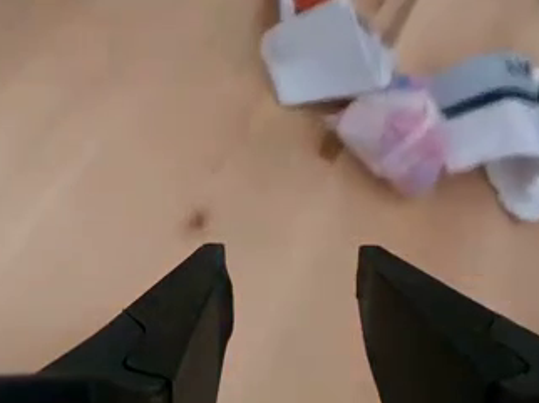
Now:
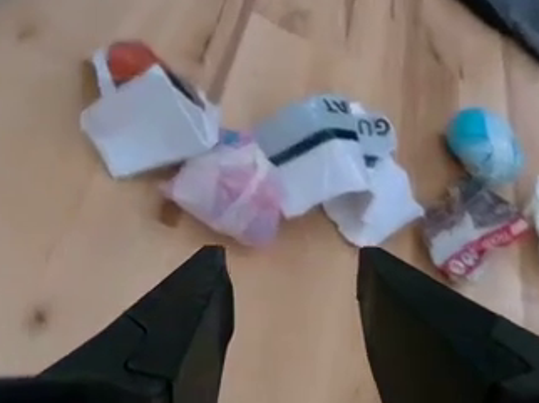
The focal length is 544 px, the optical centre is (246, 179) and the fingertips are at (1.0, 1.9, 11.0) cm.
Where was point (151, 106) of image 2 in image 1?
[328, 38]
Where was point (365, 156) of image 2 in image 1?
out of view
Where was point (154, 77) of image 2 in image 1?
[336, 8]
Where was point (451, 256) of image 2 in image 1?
out of view
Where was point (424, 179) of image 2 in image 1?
out of view
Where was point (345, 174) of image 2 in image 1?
[520, 137]
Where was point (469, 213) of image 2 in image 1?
out of view
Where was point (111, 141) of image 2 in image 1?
[284, 68]
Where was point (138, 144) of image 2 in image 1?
[309, 75]
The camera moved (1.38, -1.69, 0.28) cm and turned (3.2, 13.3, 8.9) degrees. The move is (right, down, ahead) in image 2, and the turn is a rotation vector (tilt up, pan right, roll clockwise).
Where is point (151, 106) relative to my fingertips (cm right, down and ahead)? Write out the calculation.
Match in image 1: (328, 38)
Lens distortion: small
Without the rotation = (328, 38) rotated by (-3.2, -13.3, -8.9) degrees = (181, 69)
Shift in y = 69 - 106 = -37 px
Pixels from centre = 69 - 179 = -110 px
Depth = (focal length · move down - pixels from centre · move ahead) / shift = (544 · (-1.69) - (-110) · 0.28) / (-37) = (-919.36 - (-30.8)) / (-37) = -888.56 / (-37) = 24.0 cm
Right of the camera = (x - centre x) · depth / focal length = (151 - 246) · 24.0 / 544 = -4.2 cm
Down from the camera = (y - centre y) · depth / focal length = (106 - 179) · 24.0 / 544 = -3.2 cm
Offset = (right, down, depth) - fingertips = (-4.2, -3.2, 24.0) - (1.0, 1.9, 11.0) = (-5.2, -5.1, 13.0) cm
Between the fingers? no
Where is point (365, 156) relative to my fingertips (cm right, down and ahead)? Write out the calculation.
Match in image 1: out of view, so can't triangulate
Depth by eye ≈ 31.6 cm
Right of the camera = (x - centre x) · depth / focal length = (365 - 246) · 31.6 / 544 = 6.9 cm
Down from the camera = (y - centre y) · depth / focal length = (156 - 179) · 31.6 / 544 = -1.3 cm
Offset = (right, down, depth) - fingertips = (6.9, -1.3, 31.6) - (1.0, 1.9, 11.0) = (5.9, -3.2, 20.6) cm
Between the fingers? no
